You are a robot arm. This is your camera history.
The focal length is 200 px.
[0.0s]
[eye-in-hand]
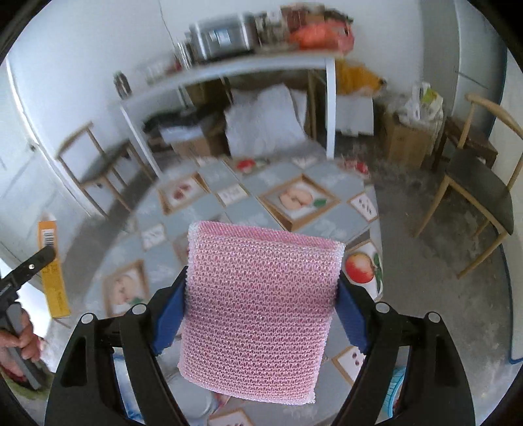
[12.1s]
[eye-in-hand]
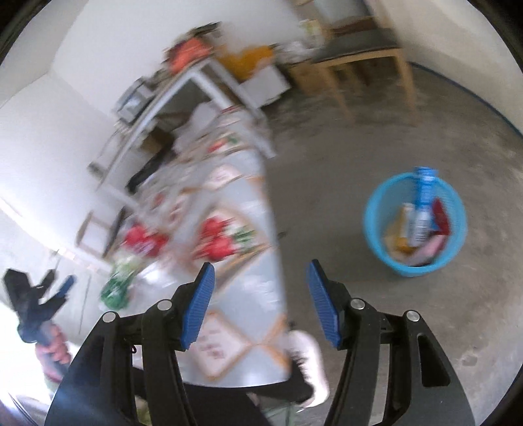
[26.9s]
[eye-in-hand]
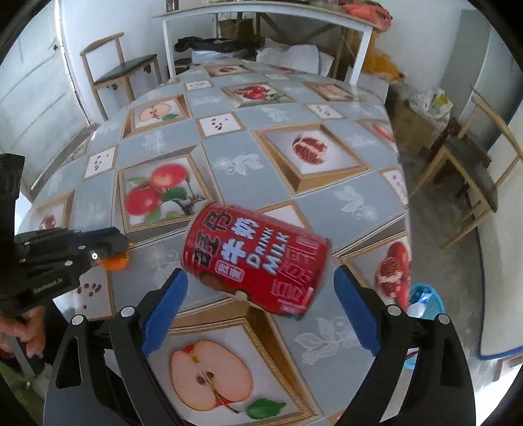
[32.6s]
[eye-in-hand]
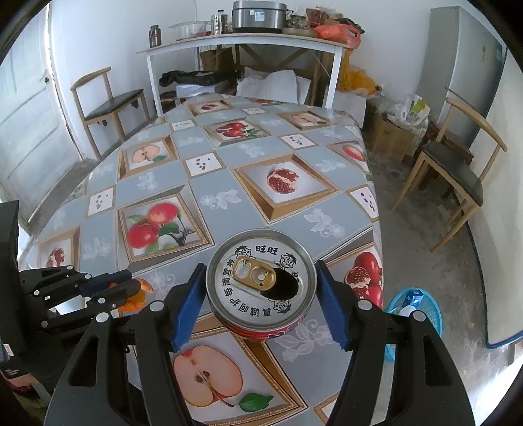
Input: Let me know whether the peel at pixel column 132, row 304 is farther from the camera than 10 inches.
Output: no
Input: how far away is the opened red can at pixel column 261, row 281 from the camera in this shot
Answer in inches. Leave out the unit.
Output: 4.0
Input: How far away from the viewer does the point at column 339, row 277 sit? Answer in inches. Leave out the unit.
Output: 8.2
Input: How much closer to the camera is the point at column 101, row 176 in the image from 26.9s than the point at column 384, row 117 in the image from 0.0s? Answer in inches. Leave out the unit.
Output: 34.9
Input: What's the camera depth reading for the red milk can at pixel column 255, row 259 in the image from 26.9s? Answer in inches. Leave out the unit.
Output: 4.5
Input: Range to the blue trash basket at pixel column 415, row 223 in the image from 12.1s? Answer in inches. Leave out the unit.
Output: 14.9
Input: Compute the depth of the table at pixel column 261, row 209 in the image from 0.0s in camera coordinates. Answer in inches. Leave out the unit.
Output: 16.6
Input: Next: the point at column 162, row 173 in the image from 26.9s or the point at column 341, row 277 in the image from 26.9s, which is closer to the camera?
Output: point at column 341, row 277 in the image from 26.9s
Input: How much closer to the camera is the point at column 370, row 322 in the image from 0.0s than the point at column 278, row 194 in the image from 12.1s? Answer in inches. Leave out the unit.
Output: 36.9
